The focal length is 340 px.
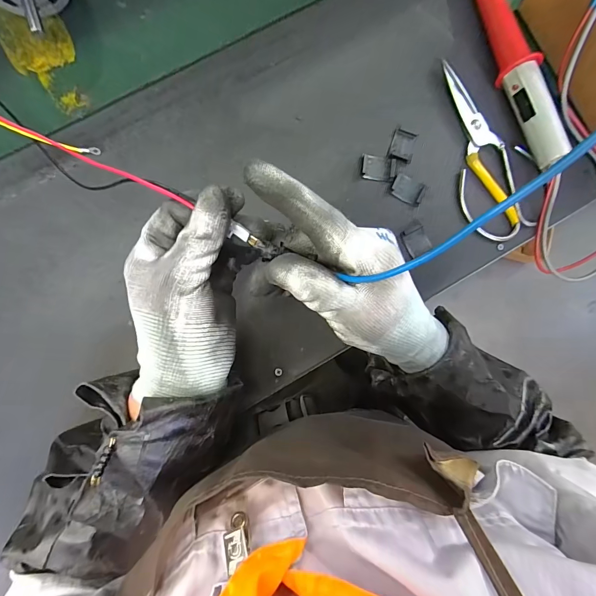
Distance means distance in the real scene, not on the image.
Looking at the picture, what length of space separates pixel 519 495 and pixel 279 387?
0.213 metres

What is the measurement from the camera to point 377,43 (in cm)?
37.0

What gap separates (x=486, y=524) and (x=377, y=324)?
12.3 centimetres

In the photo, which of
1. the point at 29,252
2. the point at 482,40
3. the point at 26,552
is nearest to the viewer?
the point at 26,552

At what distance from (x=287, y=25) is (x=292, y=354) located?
0.351 m

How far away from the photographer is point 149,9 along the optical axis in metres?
0.372

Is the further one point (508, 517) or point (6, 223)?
point (6, 223)

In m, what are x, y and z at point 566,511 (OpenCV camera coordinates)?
(0.152, 0.121, 0.196)

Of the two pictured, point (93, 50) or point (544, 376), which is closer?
point (93, 50)

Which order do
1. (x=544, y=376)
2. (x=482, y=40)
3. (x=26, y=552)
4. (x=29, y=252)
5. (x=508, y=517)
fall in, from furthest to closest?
(x=544, y=376)
(x=482, y=40)
(x=29, y=252)
(x=26, y=552)
(x=508, y=517)

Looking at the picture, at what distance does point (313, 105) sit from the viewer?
1.214 ft

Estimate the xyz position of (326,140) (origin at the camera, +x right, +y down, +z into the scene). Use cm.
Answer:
(3.0, -17.0, 37.2)

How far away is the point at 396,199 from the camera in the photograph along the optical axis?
0.370m

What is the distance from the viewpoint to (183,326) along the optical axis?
0.204 meters

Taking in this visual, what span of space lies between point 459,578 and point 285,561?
84 mm

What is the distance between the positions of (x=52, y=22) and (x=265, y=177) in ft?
1.259

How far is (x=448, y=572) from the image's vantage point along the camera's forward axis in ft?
0.522

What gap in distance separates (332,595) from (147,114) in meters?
0.427

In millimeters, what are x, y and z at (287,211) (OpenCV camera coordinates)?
(-6, -47, 189)

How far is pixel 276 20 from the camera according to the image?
371 millimetres

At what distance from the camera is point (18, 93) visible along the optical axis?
0.350m

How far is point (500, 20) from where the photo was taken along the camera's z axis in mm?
361
